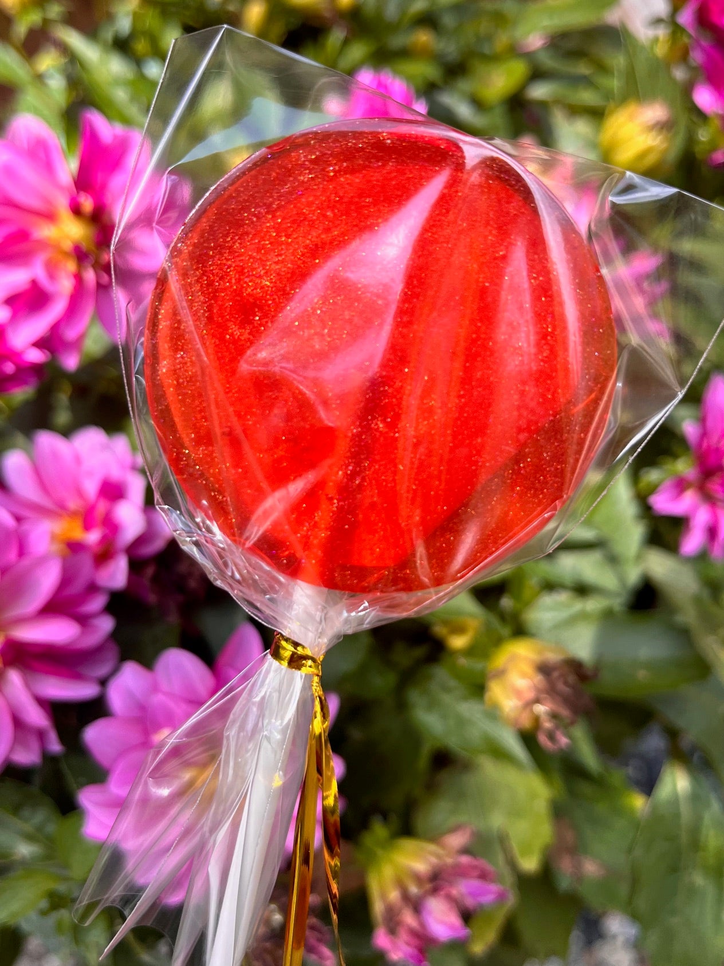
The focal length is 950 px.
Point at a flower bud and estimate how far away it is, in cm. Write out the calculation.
Location: (538, 688)
Edges: (498, 647), (570, 725)
Size in pixels = √((570 − 498)² + (725 − 647)²) = 106 px
True size ≈ 2.3 cm
Depth = focal length × true size ÷ size in pixels = 950 × 2.3 ÷ 106 = 20.6 cm
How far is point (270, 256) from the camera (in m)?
0.14
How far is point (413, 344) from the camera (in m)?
0.14
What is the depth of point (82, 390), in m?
0.24
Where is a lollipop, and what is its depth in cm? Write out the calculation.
Location: (380, 356)
Edges: (334, 588), (423, 125)
Size in pixels = √((423 − 334)² + (588 − 125)²) = 471 px
True size ≈ 7.1 cm
Depth = focal length × true size ÷ size in pixels = 950 × 7.1 ÷ 471 = 14.3 cm
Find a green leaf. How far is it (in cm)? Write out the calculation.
Location: (630, 653)
Edges: (524, 622), (705, 668)
Size in pixels = √((705 − 524)² + (668 − 622)²) = 187 px
True size ≈ 4.7 cm
Depth = focal length × true size ÷ size in pixels = 950 × 4.7 ÷ 187 = 23.9 cm
